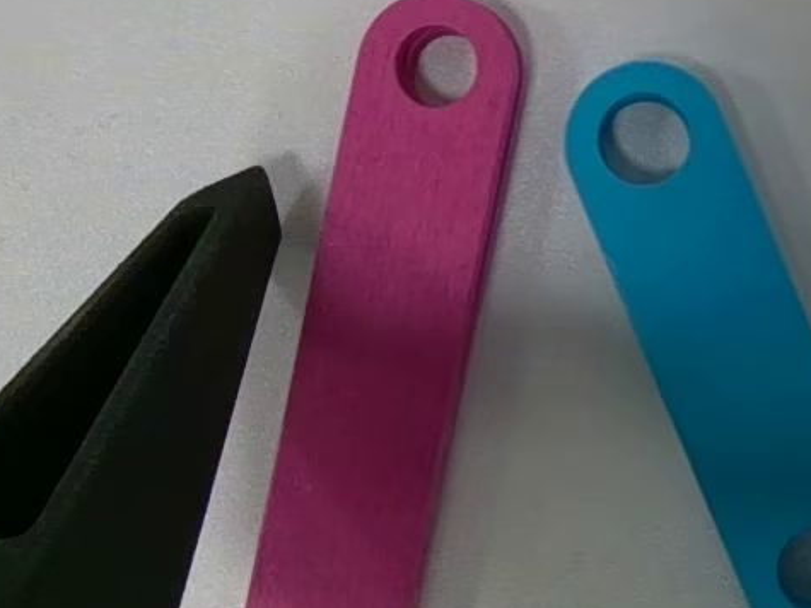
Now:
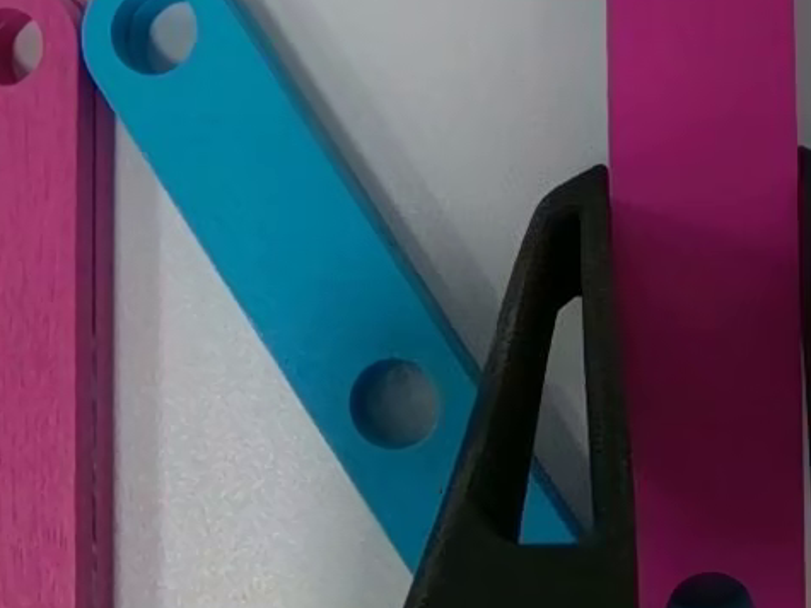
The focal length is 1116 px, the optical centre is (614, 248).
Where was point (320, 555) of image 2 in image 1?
out of view
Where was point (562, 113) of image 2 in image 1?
out of view
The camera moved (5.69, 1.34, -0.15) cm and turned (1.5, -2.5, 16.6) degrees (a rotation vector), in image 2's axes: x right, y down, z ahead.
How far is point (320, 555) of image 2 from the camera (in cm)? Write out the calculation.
In image 1: out of view, so can't triangulate
Depth by eye ≈ 12.9 cm
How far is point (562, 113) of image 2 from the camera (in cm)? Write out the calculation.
In image 1: out of view, so can't triangulate
Depth by eye ≈ 12.8 cm
